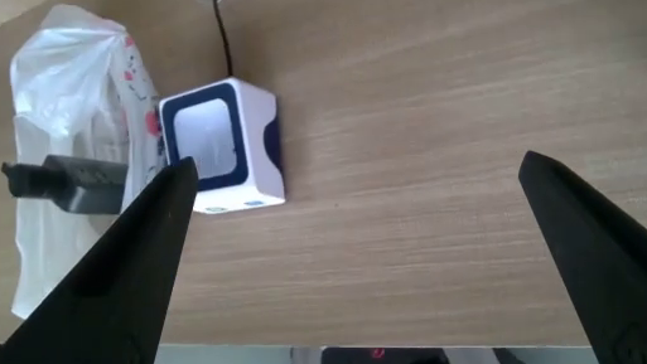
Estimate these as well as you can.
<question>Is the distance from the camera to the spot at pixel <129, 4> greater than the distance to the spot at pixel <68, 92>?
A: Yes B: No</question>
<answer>A</answer>
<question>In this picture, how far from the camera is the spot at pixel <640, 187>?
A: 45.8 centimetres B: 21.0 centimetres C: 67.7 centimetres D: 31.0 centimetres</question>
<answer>D</answer>
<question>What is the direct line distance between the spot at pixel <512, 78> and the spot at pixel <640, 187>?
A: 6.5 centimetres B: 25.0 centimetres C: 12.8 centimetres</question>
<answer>C</answer>
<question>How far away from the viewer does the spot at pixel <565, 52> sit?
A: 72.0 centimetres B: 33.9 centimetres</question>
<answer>B</answer>
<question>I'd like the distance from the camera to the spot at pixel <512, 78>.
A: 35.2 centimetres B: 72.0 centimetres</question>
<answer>A</answer>
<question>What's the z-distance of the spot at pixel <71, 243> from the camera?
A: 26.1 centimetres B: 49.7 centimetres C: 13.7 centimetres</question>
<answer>B</answer>
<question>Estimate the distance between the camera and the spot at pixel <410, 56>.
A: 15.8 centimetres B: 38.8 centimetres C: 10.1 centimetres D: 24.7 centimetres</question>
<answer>B</answer>
